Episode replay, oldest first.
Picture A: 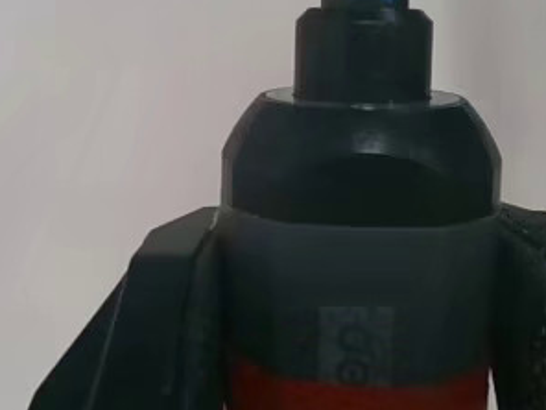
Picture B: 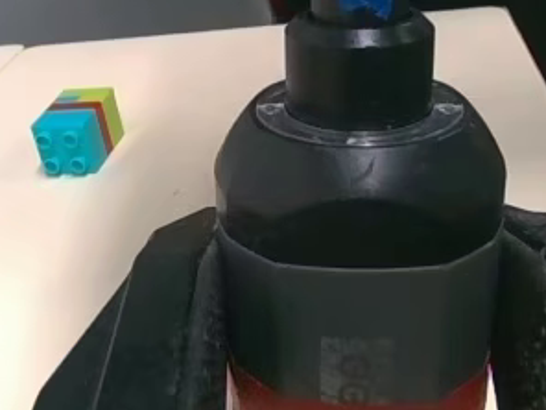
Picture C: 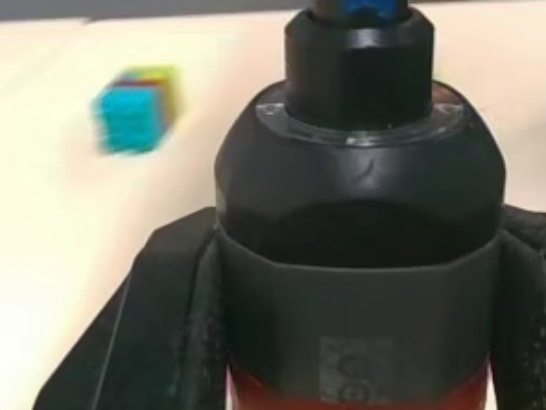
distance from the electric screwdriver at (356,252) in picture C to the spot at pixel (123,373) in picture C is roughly 2.5 cm
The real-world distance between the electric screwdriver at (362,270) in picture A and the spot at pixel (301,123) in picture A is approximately 1.7 cm.
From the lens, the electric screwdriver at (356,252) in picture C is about 7.4 cm away.
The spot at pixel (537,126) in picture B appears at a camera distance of 40.4 cm.
